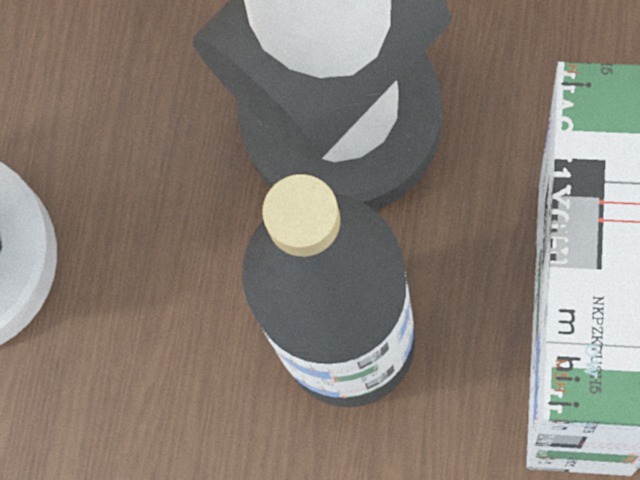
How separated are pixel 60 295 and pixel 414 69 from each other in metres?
0.243

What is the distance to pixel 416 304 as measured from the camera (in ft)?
3.265

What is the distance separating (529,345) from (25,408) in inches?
11.43

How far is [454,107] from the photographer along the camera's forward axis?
1.020 metres

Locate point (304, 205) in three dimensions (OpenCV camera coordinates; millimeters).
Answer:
(-6, -14, 702)

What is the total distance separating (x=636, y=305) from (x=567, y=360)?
3.9cm

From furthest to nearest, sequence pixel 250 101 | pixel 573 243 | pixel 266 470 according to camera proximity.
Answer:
pixel 266 470 → pixel 250 101 → pixel 573 243

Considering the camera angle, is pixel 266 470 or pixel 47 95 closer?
pixel 266 470

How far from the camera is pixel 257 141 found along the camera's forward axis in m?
0.989

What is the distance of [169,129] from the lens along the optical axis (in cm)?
103.1

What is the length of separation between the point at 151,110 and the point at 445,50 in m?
0.178

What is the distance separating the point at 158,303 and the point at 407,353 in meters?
0.157

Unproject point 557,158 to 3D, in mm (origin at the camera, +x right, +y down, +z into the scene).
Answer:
(107, -37, 786)

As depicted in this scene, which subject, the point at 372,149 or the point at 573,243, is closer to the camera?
the point at 573,243

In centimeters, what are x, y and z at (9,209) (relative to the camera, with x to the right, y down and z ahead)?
(-17.7, -1.7, 99.1)

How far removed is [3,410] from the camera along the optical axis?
3.282 ft

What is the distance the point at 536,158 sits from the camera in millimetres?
1009

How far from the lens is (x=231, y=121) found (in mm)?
1030

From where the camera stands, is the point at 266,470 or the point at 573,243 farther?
the point at 266,470

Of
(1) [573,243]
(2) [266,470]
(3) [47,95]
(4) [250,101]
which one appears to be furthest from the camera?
(3) [47,95]

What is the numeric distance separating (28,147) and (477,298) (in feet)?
0.922

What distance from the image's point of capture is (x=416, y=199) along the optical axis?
1.009 metres

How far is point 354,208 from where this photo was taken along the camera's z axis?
80.0 cm
